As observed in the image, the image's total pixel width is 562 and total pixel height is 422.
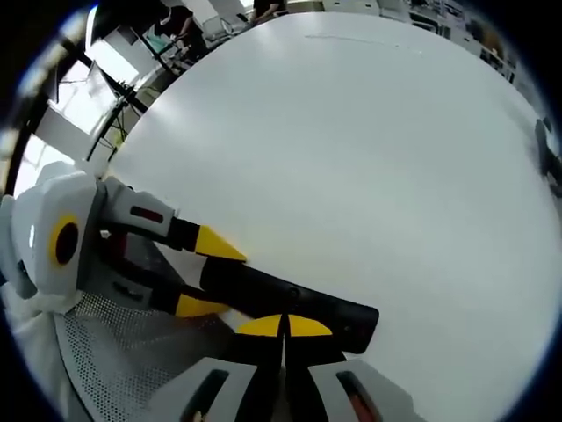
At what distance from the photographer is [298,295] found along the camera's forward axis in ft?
0.422

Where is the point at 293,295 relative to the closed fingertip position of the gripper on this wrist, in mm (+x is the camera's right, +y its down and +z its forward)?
(-3, -4, 2)

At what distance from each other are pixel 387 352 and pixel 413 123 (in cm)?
22.8

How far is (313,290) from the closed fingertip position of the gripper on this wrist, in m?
0.014

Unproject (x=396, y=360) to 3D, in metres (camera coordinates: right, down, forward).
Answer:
(0.091, 0.108, 0.098)

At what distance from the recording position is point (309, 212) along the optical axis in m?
0.154

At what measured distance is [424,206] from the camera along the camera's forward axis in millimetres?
125

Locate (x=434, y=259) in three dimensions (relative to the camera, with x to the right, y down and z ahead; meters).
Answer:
(0.123, 0.027, 0.111)

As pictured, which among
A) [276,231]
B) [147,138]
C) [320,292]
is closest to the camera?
[320,292]

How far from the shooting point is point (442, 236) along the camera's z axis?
11.3 centimetres

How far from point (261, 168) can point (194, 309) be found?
144 mm

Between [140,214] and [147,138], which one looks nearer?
[140,214]

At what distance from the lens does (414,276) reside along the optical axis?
4.50 inches

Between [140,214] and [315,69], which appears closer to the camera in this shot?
[140,214]

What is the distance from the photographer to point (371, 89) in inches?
6.86

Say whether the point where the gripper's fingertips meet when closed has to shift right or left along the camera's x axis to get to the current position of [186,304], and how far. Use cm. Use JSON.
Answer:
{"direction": "left", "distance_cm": 8.5}

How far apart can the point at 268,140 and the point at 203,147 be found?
10.0cm

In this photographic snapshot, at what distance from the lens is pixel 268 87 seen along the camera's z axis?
0.227 m

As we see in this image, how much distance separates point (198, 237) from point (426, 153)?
8.65 inches

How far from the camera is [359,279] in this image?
12.8cm

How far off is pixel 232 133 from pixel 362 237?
0.198 meters

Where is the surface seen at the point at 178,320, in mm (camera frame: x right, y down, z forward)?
(-108, 98, 153)

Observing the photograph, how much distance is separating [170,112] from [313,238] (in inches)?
17.07

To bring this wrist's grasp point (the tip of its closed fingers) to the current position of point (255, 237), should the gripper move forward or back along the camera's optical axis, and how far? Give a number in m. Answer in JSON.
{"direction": "forward", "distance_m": 0.034}

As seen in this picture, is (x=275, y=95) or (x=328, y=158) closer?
(x=328, y=158)

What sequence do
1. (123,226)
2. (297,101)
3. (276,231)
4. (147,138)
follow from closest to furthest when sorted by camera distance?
(123,226)
(276,231)
(297,101)
(147,138)

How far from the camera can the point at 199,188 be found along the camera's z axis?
0.659 ft
